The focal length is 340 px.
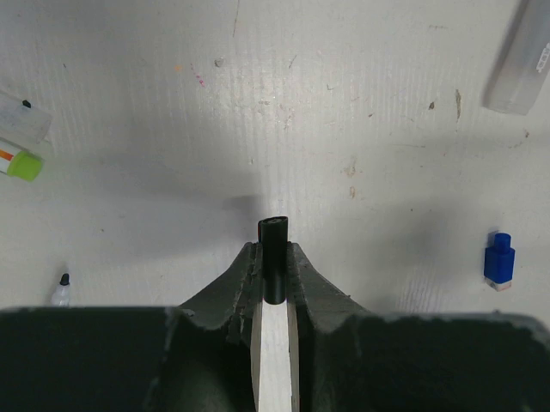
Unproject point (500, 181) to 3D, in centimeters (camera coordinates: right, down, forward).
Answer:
(13.8, -1.7, 20.4)

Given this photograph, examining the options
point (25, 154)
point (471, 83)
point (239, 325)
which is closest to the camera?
point (239, 325)

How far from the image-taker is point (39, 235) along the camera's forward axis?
143 millimetres

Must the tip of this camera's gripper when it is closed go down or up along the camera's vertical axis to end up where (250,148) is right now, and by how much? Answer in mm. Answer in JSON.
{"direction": "up", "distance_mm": 46}

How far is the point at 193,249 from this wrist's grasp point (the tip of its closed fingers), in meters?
0.043

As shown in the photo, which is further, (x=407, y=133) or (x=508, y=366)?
(x=407, y=133)

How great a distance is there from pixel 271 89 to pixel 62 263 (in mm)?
122

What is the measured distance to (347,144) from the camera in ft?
0.550

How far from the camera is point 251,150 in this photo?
15.5cm

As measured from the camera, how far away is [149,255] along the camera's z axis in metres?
0.160

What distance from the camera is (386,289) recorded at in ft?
0.688

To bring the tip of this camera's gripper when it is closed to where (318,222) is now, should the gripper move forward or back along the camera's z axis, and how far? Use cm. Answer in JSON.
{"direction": "forward", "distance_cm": 3.0}

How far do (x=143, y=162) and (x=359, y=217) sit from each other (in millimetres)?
113

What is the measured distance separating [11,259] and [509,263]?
0.275 m

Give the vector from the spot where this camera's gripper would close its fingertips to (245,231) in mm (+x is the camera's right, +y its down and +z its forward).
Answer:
(-15, -7, 20)

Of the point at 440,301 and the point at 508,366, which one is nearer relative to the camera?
the point at 508,366

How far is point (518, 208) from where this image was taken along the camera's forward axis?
21.6 cm

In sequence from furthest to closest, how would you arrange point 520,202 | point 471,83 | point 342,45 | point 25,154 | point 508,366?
1. point 520,202
2. point 471,83
3. point 342,45
4. point 25,154
5. point 508,366

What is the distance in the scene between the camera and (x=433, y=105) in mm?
173

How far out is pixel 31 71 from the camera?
4.83 inches

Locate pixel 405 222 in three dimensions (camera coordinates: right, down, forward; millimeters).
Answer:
(75, 8, 195)

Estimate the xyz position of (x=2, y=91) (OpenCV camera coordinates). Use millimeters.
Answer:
(-100, -43, 122)

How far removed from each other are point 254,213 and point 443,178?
0.110 meters

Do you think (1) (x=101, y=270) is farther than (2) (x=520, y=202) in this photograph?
No

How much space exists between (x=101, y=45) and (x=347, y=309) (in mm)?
128

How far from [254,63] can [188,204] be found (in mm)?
69

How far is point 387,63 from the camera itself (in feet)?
0.519
